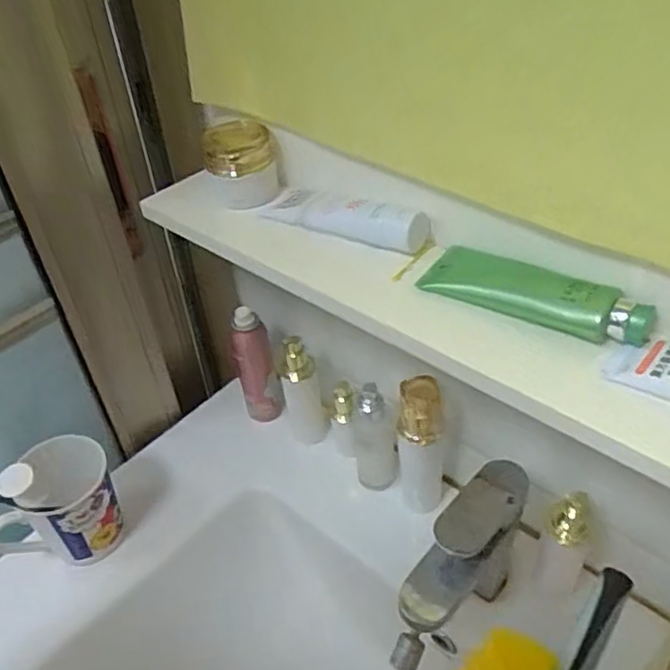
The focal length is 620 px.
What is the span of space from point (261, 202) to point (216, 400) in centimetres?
33.6

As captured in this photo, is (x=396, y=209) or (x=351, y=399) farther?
(x=351, y=399)

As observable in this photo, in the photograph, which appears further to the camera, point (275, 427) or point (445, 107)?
point (275, 427)

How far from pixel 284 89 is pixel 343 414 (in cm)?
34.3

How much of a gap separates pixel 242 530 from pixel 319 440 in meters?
0.138

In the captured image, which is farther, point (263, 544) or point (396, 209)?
point (263, 544)

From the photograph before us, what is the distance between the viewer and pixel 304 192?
556 millimetres

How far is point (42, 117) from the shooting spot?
532 mm

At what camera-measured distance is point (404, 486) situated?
0.711 metres

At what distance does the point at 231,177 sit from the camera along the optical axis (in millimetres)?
551

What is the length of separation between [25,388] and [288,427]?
298mm

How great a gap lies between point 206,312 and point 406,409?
287 mm

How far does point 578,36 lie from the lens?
0.515 m

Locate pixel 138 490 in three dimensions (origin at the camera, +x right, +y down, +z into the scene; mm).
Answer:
(-231, 182, 729)

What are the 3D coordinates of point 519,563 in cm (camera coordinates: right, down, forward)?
(17.8, 22.1, 60.0)

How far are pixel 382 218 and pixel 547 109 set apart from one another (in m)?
0.240

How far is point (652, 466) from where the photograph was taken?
1.147 ft

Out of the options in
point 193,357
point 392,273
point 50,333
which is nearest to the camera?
point 392,273

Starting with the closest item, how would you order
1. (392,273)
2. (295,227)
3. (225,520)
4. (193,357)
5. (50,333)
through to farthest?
(392,273), (295,227), (50,333), (225,520), (193,357)

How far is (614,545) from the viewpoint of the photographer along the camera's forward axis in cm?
56.7

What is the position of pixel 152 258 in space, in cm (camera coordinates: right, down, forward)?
(-20.1, -8.4, 68.4)

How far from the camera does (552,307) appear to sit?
16.18 inches

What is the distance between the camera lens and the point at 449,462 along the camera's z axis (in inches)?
27.41
